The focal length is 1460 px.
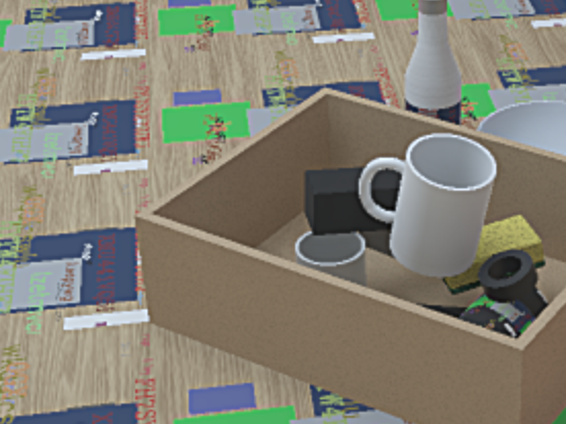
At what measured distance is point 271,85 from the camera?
6.048ft

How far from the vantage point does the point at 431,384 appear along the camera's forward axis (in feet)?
4.044

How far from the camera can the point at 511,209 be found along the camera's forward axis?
147.2 cm

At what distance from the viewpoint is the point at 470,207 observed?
126.3 centimetres

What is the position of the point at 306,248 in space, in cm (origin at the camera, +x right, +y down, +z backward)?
(2.2, 3.5, -139.3)

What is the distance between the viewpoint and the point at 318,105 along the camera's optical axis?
1545 mm

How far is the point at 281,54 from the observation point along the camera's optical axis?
6.291 feet

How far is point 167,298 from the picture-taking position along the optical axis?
4.567 ft

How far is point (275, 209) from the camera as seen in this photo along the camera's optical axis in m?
1.533

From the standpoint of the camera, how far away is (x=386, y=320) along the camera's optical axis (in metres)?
1.230
